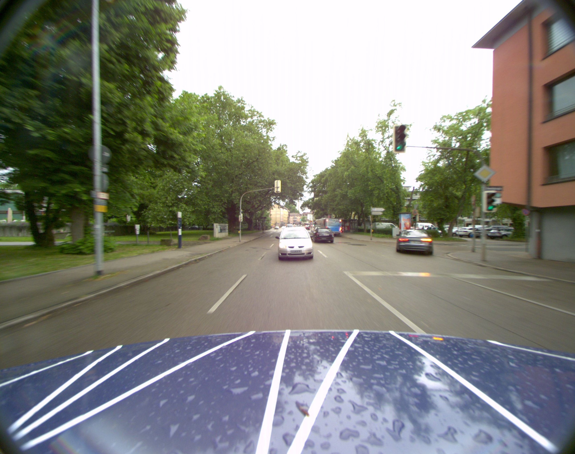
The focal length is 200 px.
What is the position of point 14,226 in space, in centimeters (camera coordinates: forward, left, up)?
(2511, 3410, 33)

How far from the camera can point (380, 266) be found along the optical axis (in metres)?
8.45

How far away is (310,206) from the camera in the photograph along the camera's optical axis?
2409 inches

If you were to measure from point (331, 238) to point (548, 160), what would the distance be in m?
12.0

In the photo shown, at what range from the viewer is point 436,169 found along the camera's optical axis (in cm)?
2431

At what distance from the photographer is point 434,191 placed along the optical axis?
81.9ft

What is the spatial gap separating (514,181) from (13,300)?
1871cm

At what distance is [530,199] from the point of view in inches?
366

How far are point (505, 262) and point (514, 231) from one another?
23797 millimetres

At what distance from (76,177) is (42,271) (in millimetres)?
4346

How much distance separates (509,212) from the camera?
26265 mm

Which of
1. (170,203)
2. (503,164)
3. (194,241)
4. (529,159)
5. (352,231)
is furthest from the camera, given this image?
(352,231)

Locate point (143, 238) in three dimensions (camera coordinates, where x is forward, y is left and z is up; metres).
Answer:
(24.40, 17.52, -1.11)

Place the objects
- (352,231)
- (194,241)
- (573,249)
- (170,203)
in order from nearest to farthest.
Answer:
(573,249), (194,241), (170,203), (352,231)

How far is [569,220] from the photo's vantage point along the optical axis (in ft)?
27.4

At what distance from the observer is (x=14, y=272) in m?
6.60

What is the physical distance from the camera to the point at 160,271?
25.9ft

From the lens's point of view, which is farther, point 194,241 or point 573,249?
point 194,241

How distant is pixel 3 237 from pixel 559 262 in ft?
157

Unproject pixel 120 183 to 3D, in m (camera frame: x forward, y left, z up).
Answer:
(11.33, 9.45, 2.56)

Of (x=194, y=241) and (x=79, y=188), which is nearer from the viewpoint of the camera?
(x=79, y=188)

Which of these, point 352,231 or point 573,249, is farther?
point 352,231

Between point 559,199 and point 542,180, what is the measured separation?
108cm
